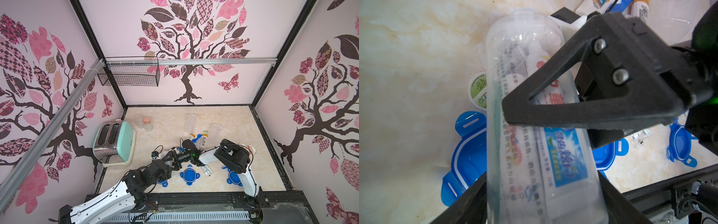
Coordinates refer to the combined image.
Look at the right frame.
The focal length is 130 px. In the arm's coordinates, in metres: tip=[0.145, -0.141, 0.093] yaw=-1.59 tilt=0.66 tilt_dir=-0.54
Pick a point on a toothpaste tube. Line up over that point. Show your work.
Toothpaste tube: pixel (564, 155)
Going straight down, the gripper lands at: (539, 178)
Gap right in the picture ≈ 0.001 m
Gap up in the picture ≈ 0.024 m
Picture right, in the arm's axes = (cos(yaw), sin(yaw)) = (cos(-1.59), sin(-1.59)) = (-0.019, -1.000)
Picture up, in the arm's axes = (-sin(yaw), cos(yaw)) = (1.000, -0.019)
Move = gap right · picture right + gap up · picture up = 0.001 · (-0.019, -1.000) + 0.024 · (1.000, -0.019) = (0.024, -0.001) m
Target = tip + move = (0.145, -0.141) + (0.024, -0.001) = (0.169, -0.142) m
Distance to move = √(0.024² + (-0.001)²) = 0.024 m
Lined up already (within 0.02 m)? 0.024 ≥ 0.02, so no
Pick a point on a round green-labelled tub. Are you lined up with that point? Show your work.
Round green-labelled tub: pixel (478, 91)
Going straight down, the gripper lands at: (539, 178)
Gap right in the picture ≈ -0.051 m
Gap up in the picture ≈ 0.076 m
Picture right, in the arm's axes = (cos(yaw), sin(yaw)) = (cos(-1.59), sin(-1.59)) = (-0.019, -1.000)
Picture up, in the arm's axes = (-sin(yaw), cos(yaw)) = (1.000, -0.019)
Move = gap right · picture right + gap up · picture up = -0.051 · (-0.019, -1.000) + 0.076 · (1.000, -0.019) = (0.077, 0.050) m
Target = tip + move = (0.145, -0.141) + (0.077, 0.050) = (0.222, -0.091) m
Distance to move = √(0.077² + 0.050²) = 0.092 m
Lined up (within 0.02 m)? 0.092 ≥ 0.02, so no
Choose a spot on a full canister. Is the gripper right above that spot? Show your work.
Full canister: pixel (506, 39)
Going straight down, the gripper lands at: (539, 178)
Gap right in the picture ≈ -0.027 m
Gap up in the picture ≈ 0.102 m
Picture right, in the arm's axes = (cos(yaw), sin(yaw)) = (cos(-1.59), sin(-1.59)) = (-0.019, -1.000)
Picture up, in the arm's axes = (-sin(yaw), cos(yaw)) = (1.000, -0.019)
Move = gap right · picture right + gap up · picture up = -0.027 · (-0.019, -1.000) + 0.102 · (1.000, -0.019) = (0.103, 0.025) m
Target = tip + move = (0.145, -0.141) + (0.103, 0.025) = (0.248, -0.116) m
Distance to move = √(0.103² + 0.025²) = 0.106 m
Lined up (within 0.02 m)? 0.106 ≥ 0.02, so no
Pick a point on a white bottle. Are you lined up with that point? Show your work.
White bottle: pixel (533, 56)
Going straight down, the gripper lands at: (539, 178)
Gap right in the picture ≈ -0.009 m
Gap up in the picture ≈ 0.084 m
Picture right, in the arm's axes = (cos(yaw), sin(yaw)) = (cos(-1.59), sin(-1.59)) = (-0.019, -1.000)
Picture up, in the arm's axes = (-sin(yaw), cos(yaw)) = (1.000, -0.019)
Move = gap right · picture right + gap up · picture up = -0.009 · (-0.019, -1.000) + 0.084 · (1.000, -0.019) = (0.084, 0.007) m
Target = tip + move = (0.145, -0.141) + (0.084, 0.007) = (0.229, -0.134) m
Distance to move = √(0.084² + 0.007²) = 0.084 m
Lined up (within 0.02 m)? 0.084 ≥ 0.02, so no
